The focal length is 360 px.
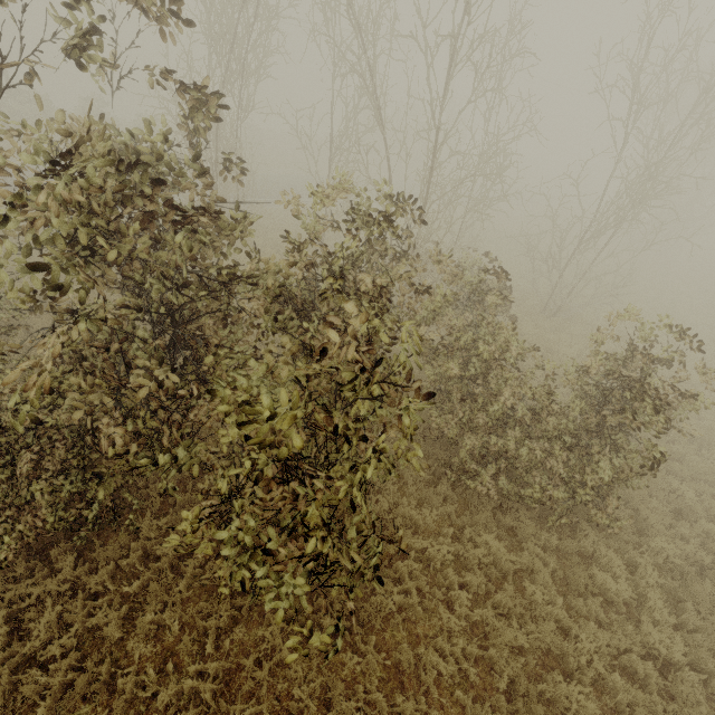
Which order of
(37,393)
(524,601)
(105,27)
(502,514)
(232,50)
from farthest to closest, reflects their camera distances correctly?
(105,27)
(232,50)
(502,514)
(524,601)
(37,393)

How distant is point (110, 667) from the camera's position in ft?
17.2

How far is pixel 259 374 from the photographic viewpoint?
11.2ft

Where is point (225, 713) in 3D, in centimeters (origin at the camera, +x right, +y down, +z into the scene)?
(-195, 524, 527)

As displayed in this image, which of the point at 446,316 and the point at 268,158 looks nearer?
the point at 446,316

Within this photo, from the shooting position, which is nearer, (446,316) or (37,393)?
(37,393)

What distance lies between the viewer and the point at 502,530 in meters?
8.22

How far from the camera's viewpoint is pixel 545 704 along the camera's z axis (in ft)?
19.4

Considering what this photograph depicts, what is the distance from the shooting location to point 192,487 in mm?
7910

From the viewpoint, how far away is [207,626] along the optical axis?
585cm

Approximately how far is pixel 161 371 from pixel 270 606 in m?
2.75

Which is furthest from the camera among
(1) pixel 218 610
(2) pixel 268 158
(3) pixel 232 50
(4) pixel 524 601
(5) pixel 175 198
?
(2) pixel 268 158

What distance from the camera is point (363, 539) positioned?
342cm

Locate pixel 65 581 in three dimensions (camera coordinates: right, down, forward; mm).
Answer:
(-5024, 3852, 6148)

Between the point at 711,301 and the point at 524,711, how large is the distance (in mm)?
25098

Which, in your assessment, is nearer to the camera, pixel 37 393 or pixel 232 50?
pixel 37 393

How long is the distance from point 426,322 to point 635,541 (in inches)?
292

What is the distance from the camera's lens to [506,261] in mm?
21641

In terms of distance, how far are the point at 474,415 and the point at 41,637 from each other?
8.15 metres

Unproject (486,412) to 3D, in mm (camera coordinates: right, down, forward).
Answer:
(2673, 1146, 7406)

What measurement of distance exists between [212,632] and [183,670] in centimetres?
59
